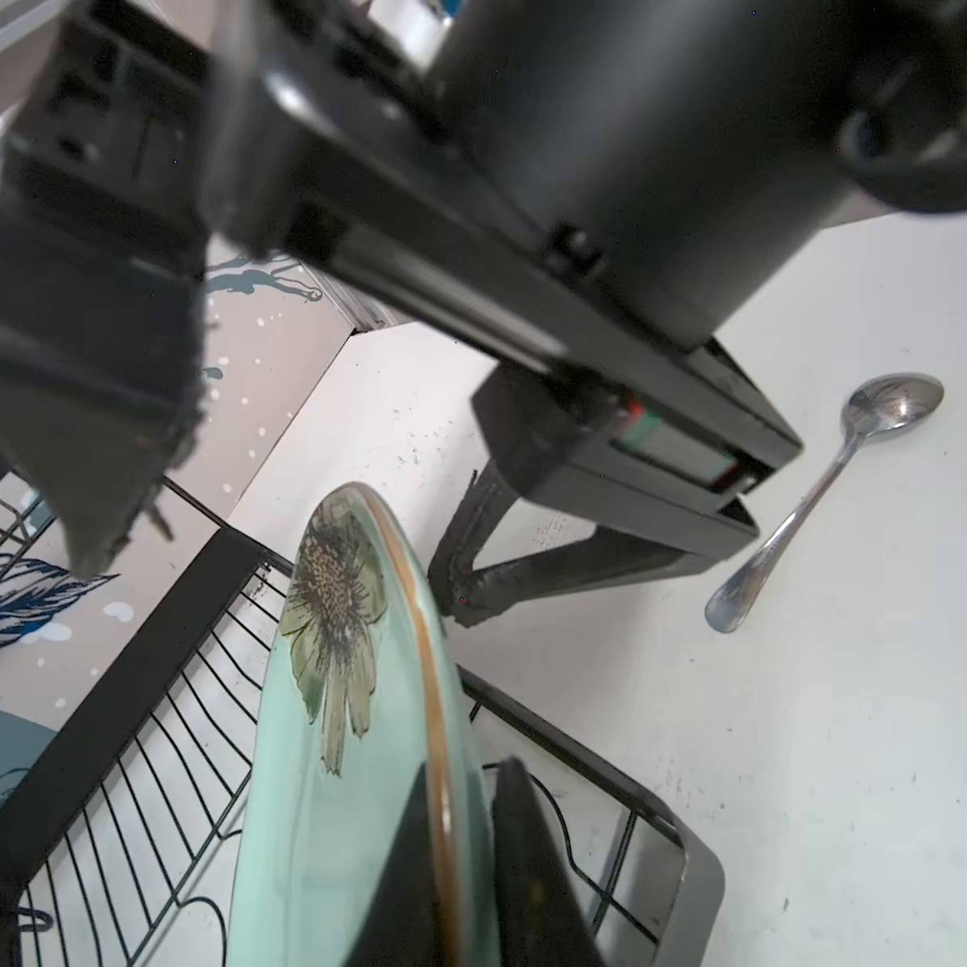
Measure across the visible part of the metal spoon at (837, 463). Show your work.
Real size ≈ 16.0 cm
Edge pixels: (704, 610), (919, 374)
Apparent size = √((919 - 704)² + (610 - 374)²) = 319 px
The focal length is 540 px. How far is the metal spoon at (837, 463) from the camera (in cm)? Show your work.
Depth = focal length · real size / apparent size = 540 · 16.0 / 319 = 27.1 cm
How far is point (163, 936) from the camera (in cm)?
29.9
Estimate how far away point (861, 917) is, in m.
0.182
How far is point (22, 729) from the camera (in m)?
0.516
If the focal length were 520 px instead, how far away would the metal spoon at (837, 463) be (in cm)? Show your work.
Depth = focal length · real size / apparent size = 520 · 16.0 / 319 = 26.1 cm
